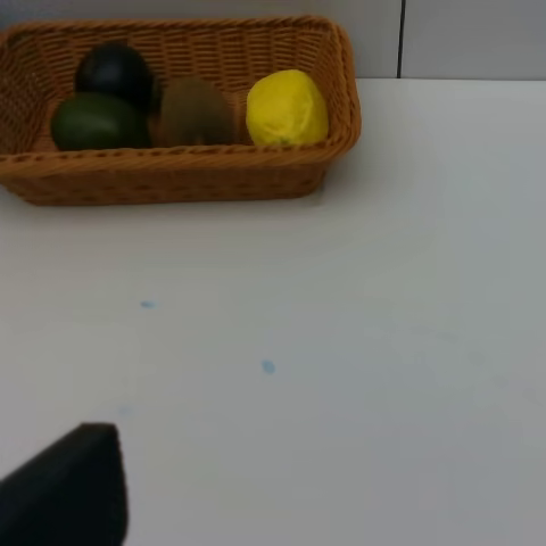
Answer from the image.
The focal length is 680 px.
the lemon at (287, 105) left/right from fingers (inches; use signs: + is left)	2
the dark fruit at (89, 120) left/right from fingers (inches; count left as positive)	7
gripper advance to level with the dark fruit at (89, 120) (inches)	15
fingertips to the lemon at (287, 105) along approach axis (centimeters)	38
